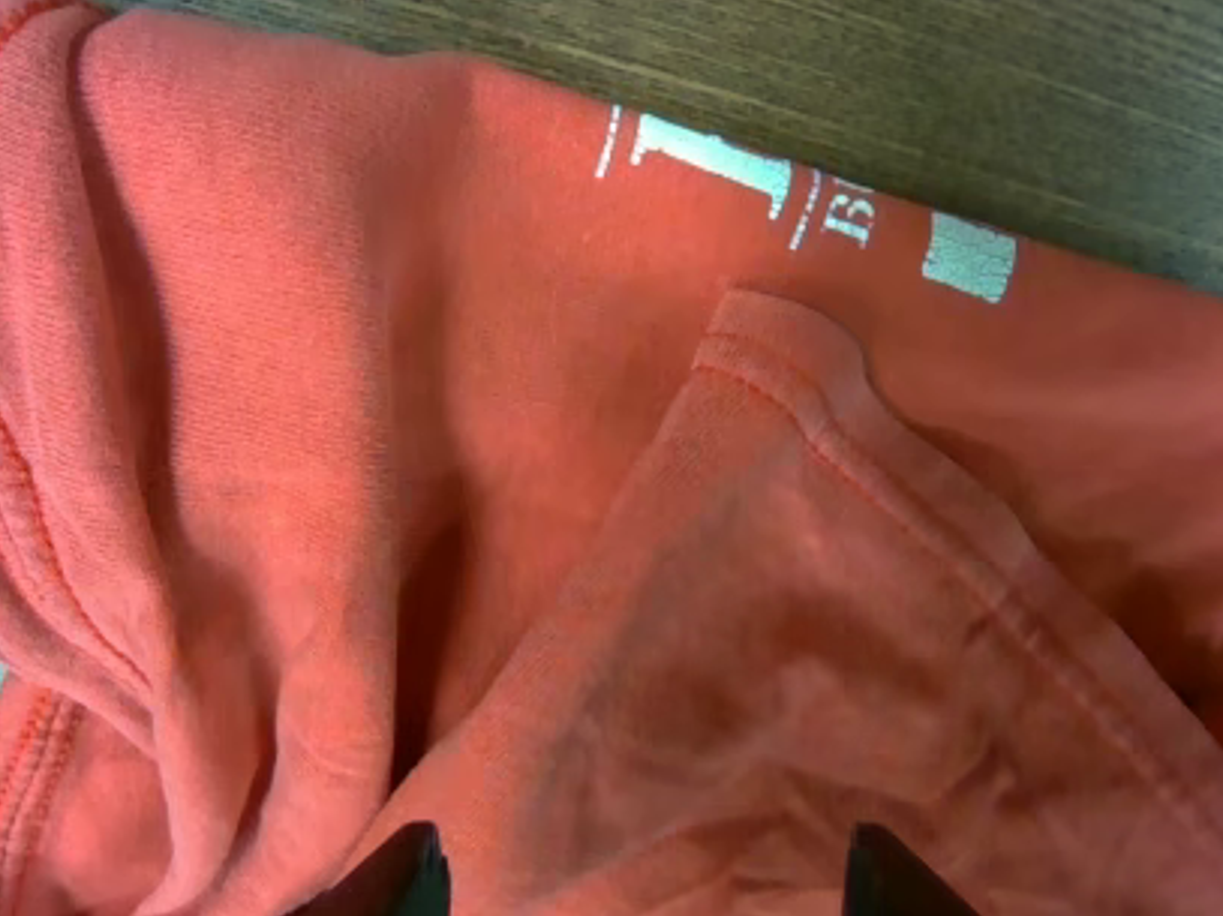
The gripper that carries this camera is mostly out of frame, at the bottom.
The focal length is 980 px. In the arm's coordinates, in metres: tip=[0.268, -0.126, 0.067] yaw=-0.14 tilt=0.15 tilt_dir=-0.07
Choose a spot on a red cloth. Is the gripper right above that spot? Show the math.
Red cloth: at (554, 485)
Spot straight below the gripper: (592, 591)
Gap right in the image: about -0.005 m
Gap up in the image: about 0.011 m
Image right, in the arm's axes = (cos(yaw), sin(yaw)) = (cos(-0.14), sin(-0.14)) = (0.990, -0.140)
Image up, in the arm's axes = (-sin(yaw), cos(yaw)) = (0.140, 0.990)
Move = gap right * image right + gap up * image up = -0.005 * (0.990, -0.140) + 0.011 * (0.140, 0.990) = (-0.003, 0.012) m
Target = tip + move = (0.268, -0.126) + (-0.003, 0.012) = (0.265, -0.114) m
Length of the move = sqrt((-0.003)^2 + 0.012^2) = 0.012 m
Lined up (within 0.02 m)? 0.012 < 0.02, so yes
